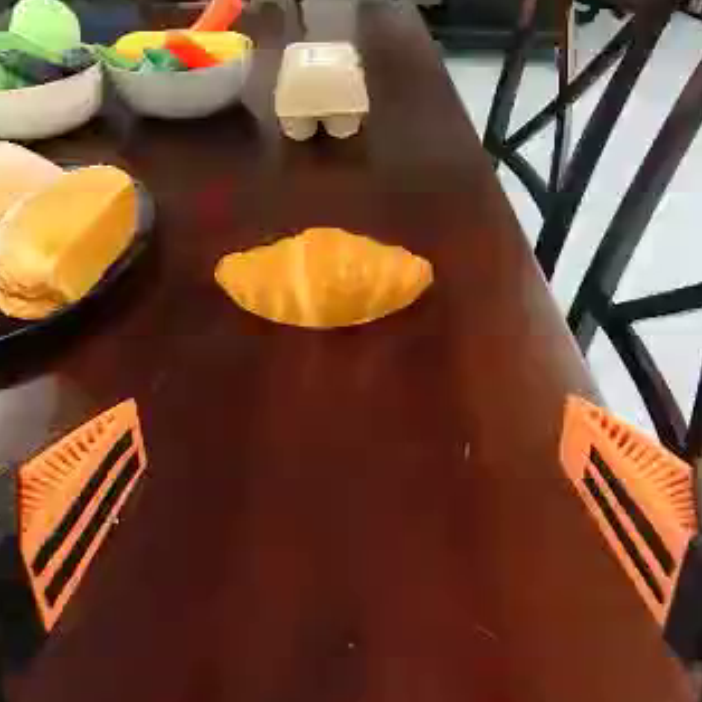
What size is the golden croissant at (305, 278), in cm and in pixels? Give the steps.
Actual size ~ 14.7 cm
Edges: (215, 278), (432, 278)
Apparent size = 432 - 215 = 217 px
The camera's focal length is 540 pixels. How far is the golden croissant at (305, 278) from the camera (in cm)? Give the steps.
Distance from the camera = focal length * actual size / apparent size = 540 * 14.7 / 217 = 36.6 cm
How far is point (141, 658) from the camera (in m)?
0.211
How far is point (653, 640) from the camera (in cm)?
21.4
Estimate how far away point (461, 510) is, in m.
0.257
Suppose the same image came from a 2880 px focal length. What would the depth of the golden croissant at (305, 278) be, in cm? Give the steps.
Distance from the camera = focal length * actual size / apparent size = 2880 * 14.7 / 217 = 195.1 cm
